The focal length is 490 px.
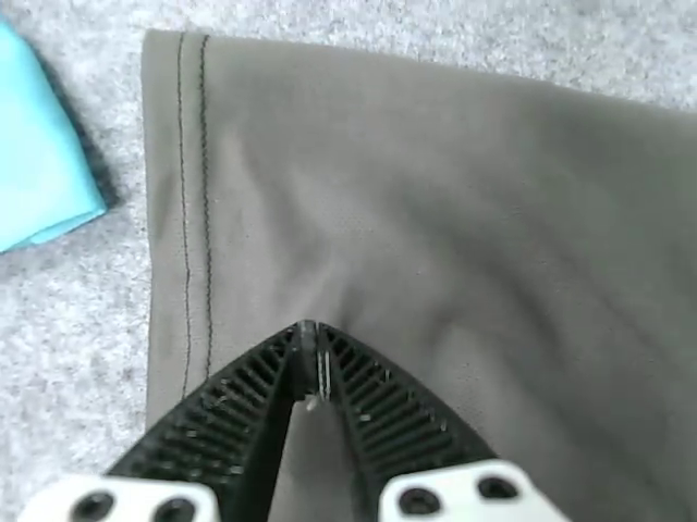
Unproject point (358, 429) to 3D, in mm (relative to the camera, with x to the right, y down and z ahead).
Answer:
(4, 32, 91)

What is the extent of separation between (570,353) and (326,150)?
9.9 cm

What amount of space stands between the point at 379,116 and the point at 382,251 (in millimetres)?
43

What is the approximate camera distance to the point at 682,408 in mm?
151

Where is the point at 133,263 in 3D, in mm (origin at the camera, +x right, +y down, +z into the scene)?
(-63, 3, 154)

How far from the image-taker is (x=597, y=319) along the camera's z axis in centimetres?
15.5

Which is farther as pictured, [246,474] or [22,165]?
[22,165]

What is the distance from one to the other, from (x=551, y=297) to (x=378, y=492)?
0.101 m

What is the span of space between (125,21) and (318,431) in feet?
0.462

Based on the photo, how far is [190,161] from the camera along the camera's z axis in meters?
0.151

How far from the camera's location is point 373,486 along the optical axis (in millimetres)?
79

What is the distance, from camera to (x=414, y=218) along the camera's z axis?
0.153 metres

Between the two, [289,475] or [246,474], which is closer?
[246,474]

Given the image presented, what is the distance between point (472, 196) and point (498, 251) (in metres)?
0.019

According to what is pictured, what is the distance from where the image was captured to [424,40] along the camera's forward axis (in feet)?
0.516

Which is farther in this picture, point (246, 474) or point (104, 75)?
point (104, 75)

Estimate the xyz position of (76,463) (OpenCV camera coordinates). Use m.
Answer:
(-0.080, 0.065, 0.154)

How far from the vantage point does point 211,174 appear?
0.151 meters

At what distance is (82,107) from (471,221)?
0.127 metres

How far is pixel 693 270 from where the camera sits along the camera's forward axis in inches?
6.11

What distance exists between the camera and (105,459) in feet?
0.505
